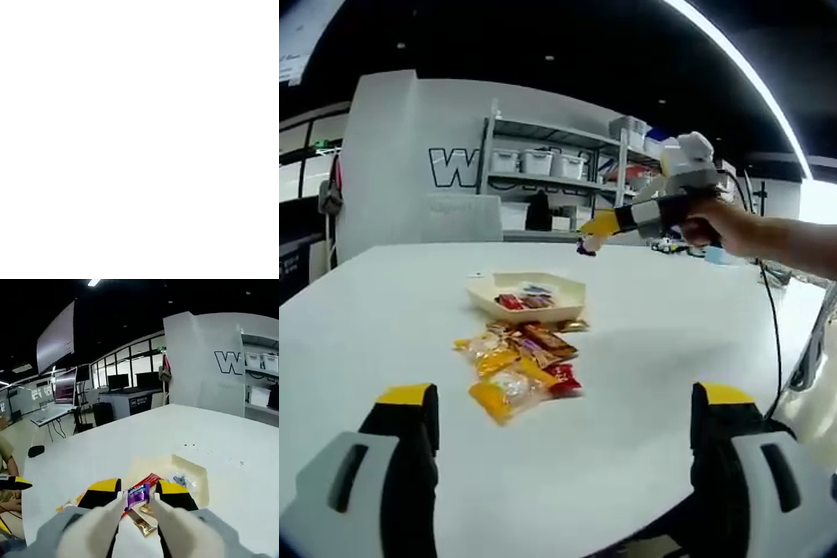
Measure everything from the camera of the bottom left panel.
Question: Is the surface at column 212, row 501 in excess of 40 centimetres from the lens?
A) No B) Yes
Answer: A)

